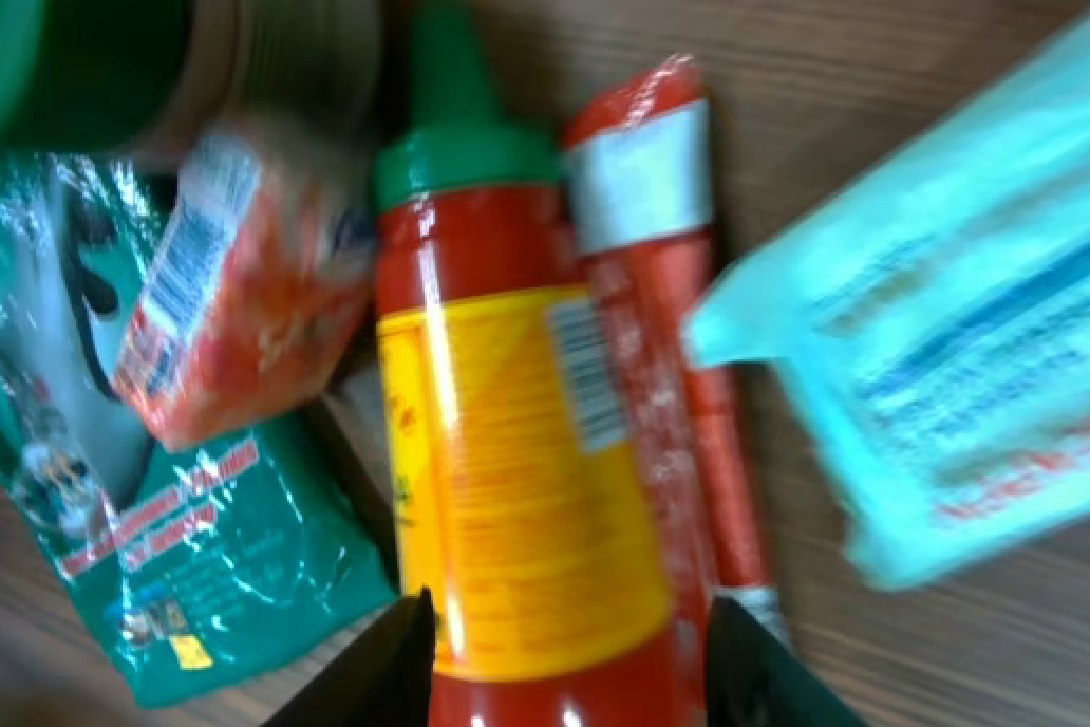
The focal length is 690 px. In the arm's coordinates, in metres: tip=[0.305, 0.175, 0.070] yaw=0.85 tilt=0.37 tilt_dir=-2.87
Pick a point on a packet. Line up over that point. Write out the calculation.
Packet: pixel (993, 313)
Going straight down, the gripper lands at: (652, 483)
Offset right in the image: about 0.059 m
Offset up in the image: about 0.041 m
Image right, in the arm's axes = (cos(yaw), sin(yaw)) = (cos(0.85), sin(0.85)) = (0.660, 0.751)
Image up, in the arm's axes = (-sin(yaw), cos(yaw)) = (-0.751, 0.660)
Move = offset right * image right + offset up * image up = 0.059 * (0.660, 0.751) + 0.041 * (-0.751, 0.660) = (0.008, 0.071) m
Goal = tip + move = (0.305, 0.175) + (0.008, 0.071) = (0.313, 0.246) m
Length of the move = sqrt(0.008^2 + 0.071^2) = 0.071 m
Lined up already (within 0.02 m)? 0.071 >= 0.02, so no
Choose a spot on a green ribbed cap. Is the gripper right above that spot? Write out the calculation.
Green ribbed cap: pixel (463, 148)
Going straight down, the gripper lands at: (652, 483)
Offset right in the image: about -0.037 m
Offset up in the image: about 0.070 m
Image right, in the arm's axes = (cos(yaw), sin(yaw)) = (cos(0.85), sin(0.85)) = (0.660, 0.751)
Image up, in the arm's axes = (-sin(yaw), cos(yaw)) = (-0.751, 0.660)
Move = offset right * image right + offset up * image up = -0.037 * (0.660, 0.751) + 0.070 * (-0.751, 0.660) = (-0.077, 0.018) m
Goal = tip + move = (0.305, 0.175) + (-0.077, 0.018) = (0.228, 0.193) m
Length of the move = sqrt((-0.077)^2 + 0.018^2) = 0.079 m
Lined up (within 0.02 m)? 0.079 >= 0.02, so no
